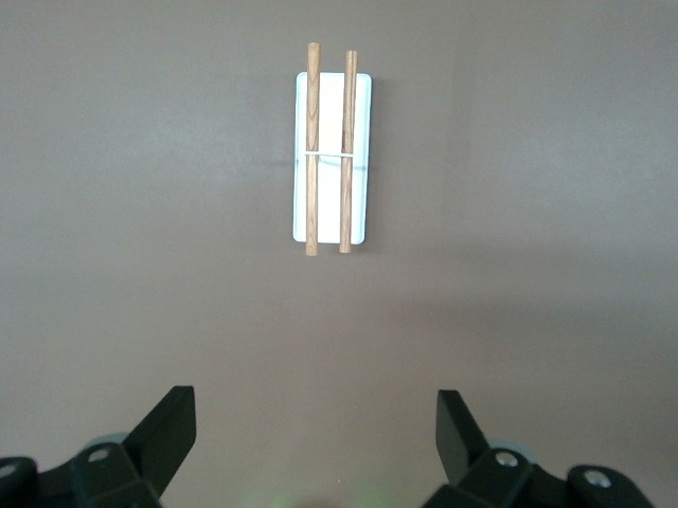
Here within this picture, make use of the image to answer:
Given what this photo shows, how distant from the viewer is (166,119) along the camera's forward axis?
598 mm

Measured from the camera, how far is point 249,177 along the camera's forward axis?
0.608 metres

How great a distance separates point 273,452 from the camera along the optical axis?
67.9cm

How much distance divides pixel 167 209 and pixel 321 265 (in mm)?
248

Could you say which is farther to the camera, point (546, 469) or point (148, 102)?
point (546, 469)

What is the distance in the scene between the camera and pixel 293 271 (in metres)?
0.629

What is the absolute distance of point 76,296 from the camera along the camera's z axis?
64.7 centimetres

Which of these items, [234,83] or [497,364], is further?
[497,364]

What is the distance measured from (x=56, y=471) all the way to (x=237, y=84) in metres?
0.576

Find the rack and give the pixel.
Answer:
(331, 149)

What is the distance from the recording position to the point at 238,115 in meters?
0.594

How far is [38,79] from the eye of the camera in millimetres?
595

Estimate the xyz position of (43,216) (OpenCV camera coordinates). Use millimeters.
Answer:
(-460, -65, 627)

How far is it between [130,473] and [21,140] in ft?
2.310

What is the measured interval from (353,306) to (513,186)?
0.970 feet

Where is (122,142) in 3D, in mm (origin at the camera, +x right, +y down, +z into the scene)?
(-327, -173, 606)

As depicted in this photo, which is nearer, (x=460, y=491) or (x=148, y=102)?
(x=460, y=491)

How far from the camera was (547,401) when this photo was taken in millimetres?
647
